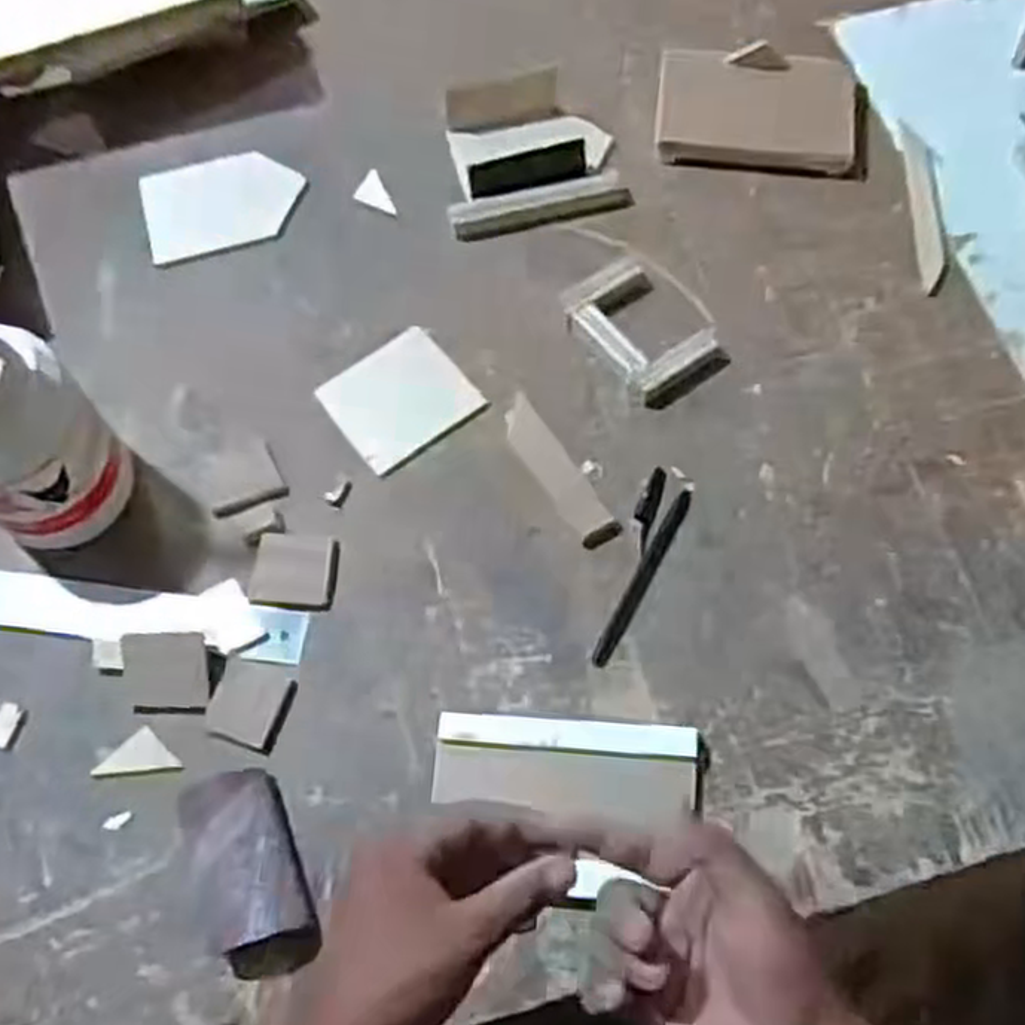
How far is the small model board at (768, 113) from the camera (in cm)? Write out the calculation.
Edge pixels: (656, 103), (858, 121)
Real size ≈ 15.7 cm
Size in pixels = sqrt((858 - 656)^2 + (121 - 103)^2) = 203 px
Focal length ≈ 1080 px
Depth = focal length * real size / size in pixels = 1080 * 15.7 / 203 = 83.5 cm
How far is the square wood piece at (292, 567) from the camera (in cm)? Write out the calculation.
Edge pixels: (249, 572), (337, 571)
Real size ≈ 5.9 cm
Size in pixels = sqrt((337 - 249)^2 + (572 - 571)^2) = 88 px
Depth = focal length * real size / size in pixels = 1080 * 5.9 / 88 = 72.4 cm
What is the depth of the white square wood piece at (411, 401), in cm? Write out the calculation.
Edge pixels: (343, 437), (455, 362)
Real size ≈ 9.6 cm
Size in pixels = sqrt((455 - 343)^2 + (437 - 362)^2) = 135 px
Depth = focal length * real size / size in pixels = 1080 * 9.6 / 135 = 76.8 cm
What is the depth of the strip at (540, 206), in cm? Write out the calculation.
Edge pixels: (450, 225), (628, 188)
Real size ≈ 13.7 cm
Size in pixels = sqrt((628 - 450)^2 + (225 - 188)^2) = 182 px
Depth = focal length * real size / size in pixels = 1080 * 13.7 / 182 = 81.3 cm
